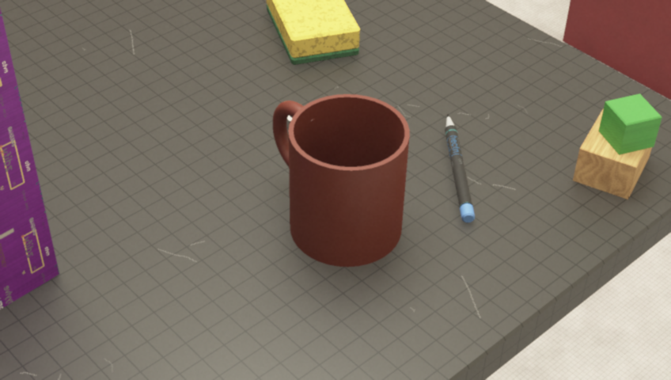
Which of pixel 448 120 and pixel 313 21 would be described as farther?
pixel 313 21

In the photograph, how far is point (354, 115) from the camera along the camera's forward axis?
70.8 cm

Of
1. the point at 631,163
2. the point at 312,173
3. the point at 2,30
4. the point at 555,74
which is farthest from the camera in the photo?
the point at 555,74

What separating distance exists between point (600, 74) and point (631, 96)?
0.406ft

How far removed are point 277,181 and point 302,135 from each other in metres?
0.072

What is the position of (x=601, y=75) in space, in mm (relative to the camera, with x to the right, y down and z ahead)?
(214, -92, 863)

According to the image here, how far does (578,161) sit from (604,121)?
34 millimetres

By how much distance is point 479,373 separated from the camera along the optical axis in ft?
2.150

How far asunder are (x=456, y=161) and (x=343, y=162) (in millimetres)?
88

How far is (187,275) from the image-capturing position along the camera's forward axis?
2.268ft

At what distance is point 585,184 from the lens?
2.503 ft

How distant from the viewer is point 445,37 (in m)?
0.900

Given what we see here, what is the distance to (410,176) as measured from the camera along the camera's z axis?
76.7cm

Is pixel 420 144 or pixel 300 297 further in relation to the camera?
pixel 420 144

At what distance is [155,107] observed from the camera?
0.822m

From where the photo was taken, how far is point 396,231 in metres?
0.705

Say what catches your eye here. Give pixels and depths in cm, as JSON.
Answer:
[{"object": "pen", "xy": [459, 172], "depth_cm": 75.8}, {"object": "sponge", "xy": [315, 29], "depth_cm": 85.8}]

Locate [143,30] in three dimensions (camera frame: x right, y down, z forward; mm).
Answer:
(-161, -134, 900)
